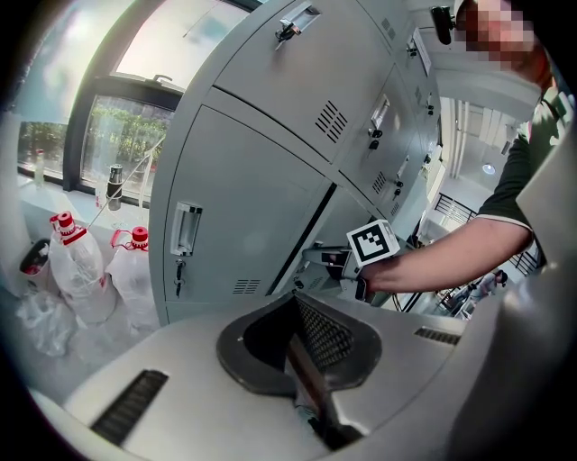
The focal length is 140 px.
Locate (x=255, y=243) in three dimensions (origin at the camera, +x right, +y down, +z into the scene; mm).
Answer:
(-77, 34, 294)

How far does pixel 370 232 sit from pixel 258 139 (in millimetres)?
243

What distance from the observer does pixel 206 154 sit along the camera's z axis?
166 millimetres

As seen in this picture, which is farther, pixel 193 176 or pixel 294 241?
pixel 294 241

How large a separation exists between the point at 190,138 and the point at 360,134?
0.35m

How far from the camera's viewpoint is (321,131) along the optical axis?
0.23m

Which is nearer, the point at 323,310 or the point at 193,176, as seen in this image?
the point at 323,310

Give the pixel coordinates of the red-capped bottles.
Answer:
(77, 270)

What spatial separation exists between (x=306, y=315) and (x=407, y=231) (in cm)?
108.9

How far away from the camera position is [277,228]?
30.1 cm

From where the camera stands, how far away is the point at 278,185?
0.817 ft

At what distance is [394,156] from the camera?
378 mm

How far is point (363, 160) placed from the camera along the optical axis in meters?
0.32

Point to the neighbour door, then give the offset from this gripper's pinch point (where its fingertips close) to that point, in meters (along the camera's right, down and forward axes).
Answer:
[244,224], offset (-0.097, -0.061, 0.149)

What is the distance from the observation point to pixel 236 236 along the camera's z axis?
26.3cm

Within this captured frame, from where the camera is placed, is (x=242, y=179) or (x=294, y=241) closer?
(x=242, y=179)

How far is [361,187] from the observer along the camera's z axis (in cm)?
37.3

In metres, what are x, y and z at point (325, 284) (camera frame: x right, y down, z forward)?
(0.167, 0.273, 0.615)

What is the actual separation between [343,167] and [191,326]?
0.36 meters

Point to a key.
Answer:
(178, 270)
